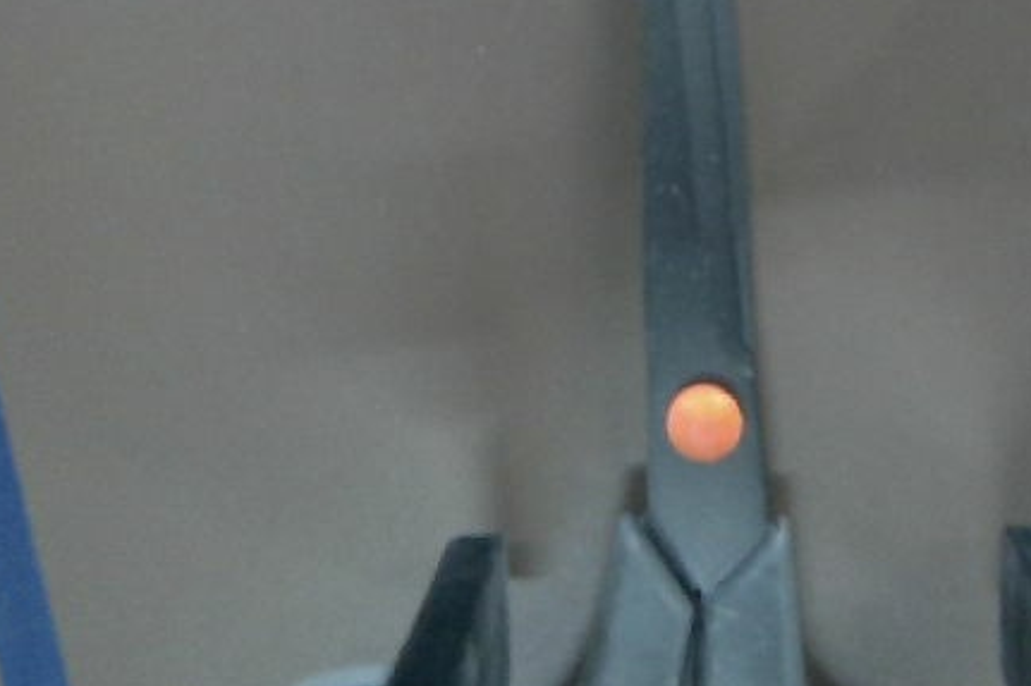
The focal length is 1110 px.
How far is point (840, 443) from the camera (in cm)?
15.1
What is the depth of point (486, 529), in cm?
15.5
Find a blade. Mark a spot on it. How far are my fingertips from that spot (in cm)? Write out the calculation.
Where the fingertips would meet: at (749, 582), depth ≈ 16.0 cm
Blade: at (706, 512), depth ≈ 14.5 cm
Ahead = object depth - fingertip depth = 14.5 - 16.0 = -1.5 cm
Right of the fingertips ≈ -0.7 cm
Down from the fingertips ≈ -1.5 cm
Total distance = √(ahead² + right² + down²) = √((-1.5)² + (-0.7)² + (-1.5)²) = 2.2 cm
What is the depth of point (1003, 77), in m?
0.142
